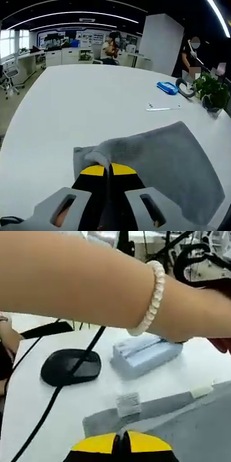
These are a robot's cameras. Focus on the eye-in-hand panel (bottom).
how wide the small white label at (129, 403) is, in mm?
30mm.

What's the depth to the small white label at (129, 403), in mm?
215mm.

Give me the depth of the tissue pack at (145, 354). (Unit: mm)
278mm.

